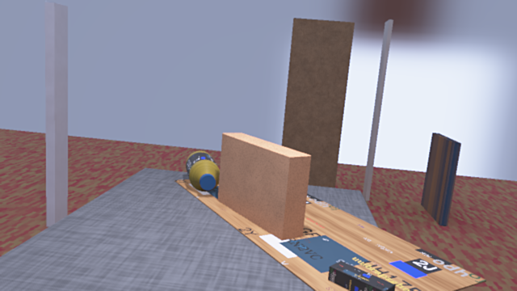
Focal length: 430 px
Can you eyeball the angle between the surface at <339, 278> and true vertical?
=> 0°
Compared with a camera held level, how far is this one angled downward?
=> 10°
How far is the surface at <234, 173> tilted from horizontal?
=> 90°
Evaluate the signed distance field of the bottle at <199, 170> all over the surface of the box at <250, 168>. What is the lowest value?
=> 1.4 cm
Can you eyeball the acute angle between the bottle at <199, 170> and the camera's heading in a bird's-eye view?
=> 15°
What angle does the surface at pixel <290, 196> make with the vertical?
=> 0°
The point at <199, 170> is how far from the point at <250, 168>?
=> 15.9 cm
